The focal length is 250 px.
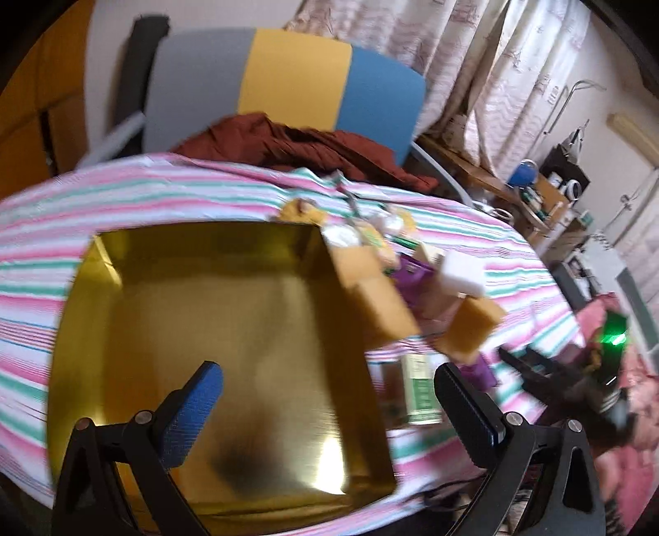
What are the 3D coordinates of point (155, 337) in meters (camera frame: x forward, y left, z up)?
(0.202, 0.168, -0.049)

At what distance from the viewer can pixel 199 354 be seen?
0.21 m

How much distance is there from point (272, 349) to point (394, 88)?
109.4 cm

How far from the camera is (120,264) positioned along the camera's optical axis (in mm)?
232

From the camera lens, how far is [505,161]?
1248 millimetres

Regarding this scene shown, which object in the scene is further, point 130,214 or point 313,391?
point 130,214

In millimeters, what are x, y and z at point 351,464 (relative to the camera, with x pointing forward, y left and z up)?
(183, -21, -154)

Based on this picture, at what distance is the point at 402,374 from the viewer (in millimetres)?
222

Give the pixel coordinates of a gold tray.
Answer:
(103, 313)

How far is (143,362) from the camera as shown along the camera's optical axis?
0.605ft

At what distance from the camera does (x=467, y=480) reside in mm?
184

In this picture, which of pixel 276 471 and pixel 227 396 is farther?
pixel 227 396

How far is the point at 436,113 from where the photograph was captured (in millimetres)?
992

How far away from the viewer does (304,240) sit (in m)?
0.29

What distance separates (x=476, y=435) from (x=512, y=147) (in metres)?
1.88

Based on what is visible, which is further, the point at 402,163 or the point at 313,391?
the point at 402,163

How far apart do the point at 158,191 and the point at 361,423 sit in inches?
16.91

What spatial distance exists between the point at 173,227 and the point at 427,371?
30.3cm
